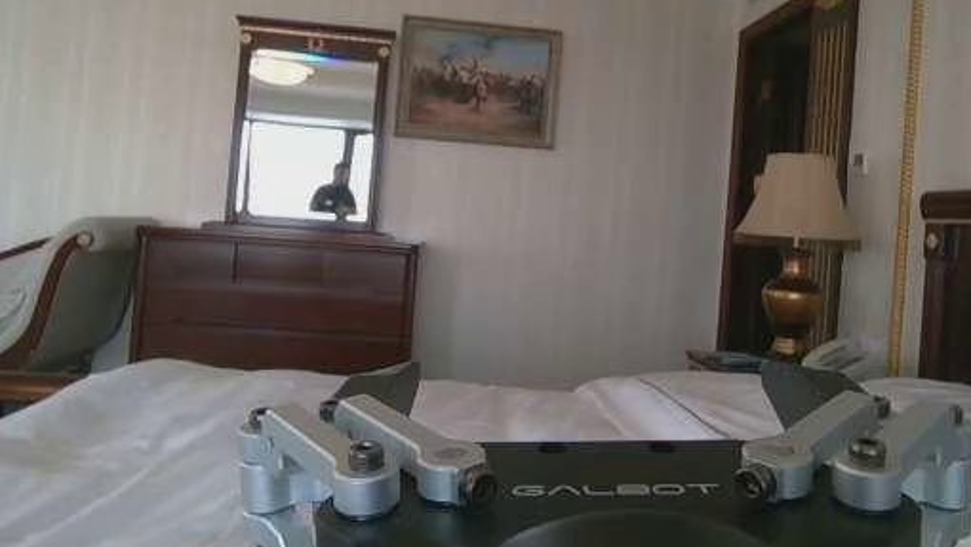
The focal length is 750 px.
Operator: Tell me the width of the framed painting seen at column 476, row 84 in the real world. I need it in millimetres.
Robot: Roughly 774 mm
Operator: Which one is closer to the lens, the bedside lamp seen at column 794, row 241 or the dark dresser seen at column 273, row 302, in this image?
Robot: The bedside lamp
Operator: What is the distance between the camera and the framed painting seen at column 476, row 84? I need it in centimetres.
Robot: Roughly 374.4 cm
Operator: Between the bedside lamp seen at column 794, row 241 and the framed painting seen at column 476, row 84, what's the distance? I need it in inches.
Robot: Roughly 72.0 in
